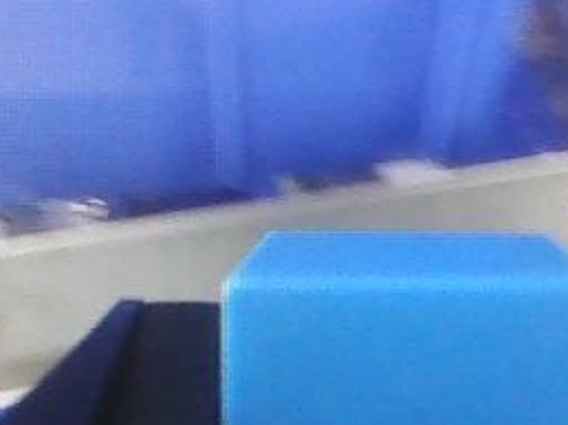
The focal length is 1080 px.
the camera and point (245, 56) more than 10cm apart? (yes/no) yes
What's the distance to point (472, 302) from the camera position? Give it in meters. Looks like 0.092m.
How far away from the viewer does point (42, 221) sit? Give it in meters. Depth: 0.372m.
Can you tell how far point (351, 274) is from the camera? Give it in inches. That's 3.7in.
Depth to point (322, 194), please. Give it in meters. I'd estimate 0.346m.
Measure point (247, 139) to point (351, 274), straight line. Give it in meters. Approximately 0.206m.
